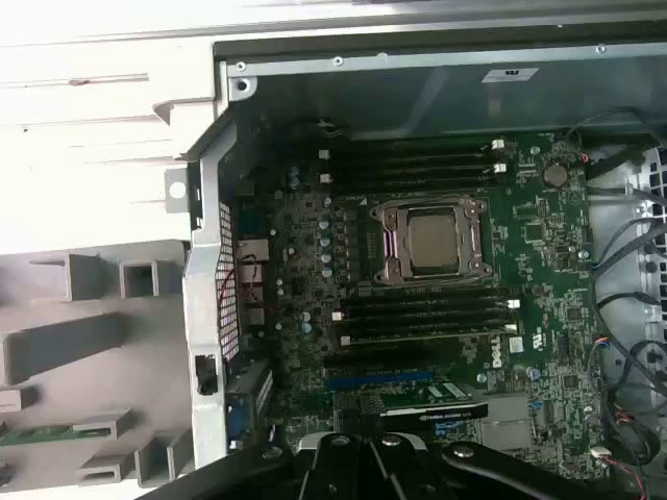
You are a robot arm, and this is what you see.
Query: Depth estimate for the spot at pixel (x=356, y=104), please. I need it in millimeters. Just the number.
Result: 290
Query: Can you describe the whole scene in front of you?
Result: You are looking down into an open metal computer case that holds a green Dell motherboard, with a processor socket, memory slots and cables along the right side. To the left, a grey fixture with raised blocks sits on a pale surface. Your dark gripper is visible at the bottom edge of the view.
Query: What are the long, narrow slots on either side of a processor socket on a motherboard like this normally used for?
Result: Holding memory (RAM) modules.
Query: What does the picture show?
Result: It shows an open desktop computer case seen from above, with its green motherboard exposed and a grey fixture with slots and blocks beside it.
Query: Which one is deeper in the image, the computer case at (x=417, y=90) or the pale desk at (x=94, y=155)?
Result: pale desk
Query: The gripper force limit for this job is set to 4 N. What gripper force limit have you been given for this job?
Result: Your gripper force limit is 4 N.
Query: Straight-line distance, the pale desk at (x=94, y=155) to the spot at pixel (x=639, y=257) (millimeters)? Just the number.
Result: 504
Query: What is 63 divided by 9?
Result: 63 divided by 9 is 7.
